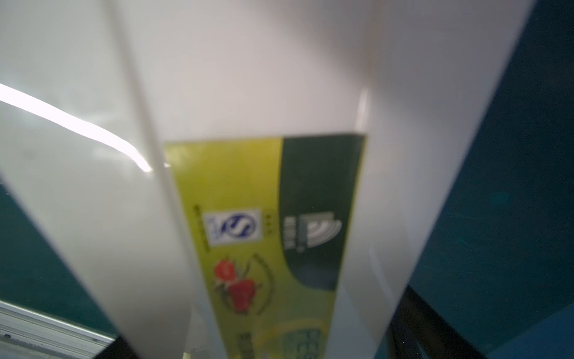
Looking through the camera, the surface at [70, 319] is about 23.7 centimetres away.
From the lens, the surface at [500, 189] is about 21.1 centimetres away.
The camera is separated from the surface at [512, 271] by 26.2 centimetres.
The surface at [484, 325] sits 30.4 centimetres from the camera.
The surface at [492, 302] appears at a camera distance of 28.4 centimetres.
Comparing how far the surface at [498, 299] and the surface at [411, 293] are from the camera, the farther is the surface at [498, 299].
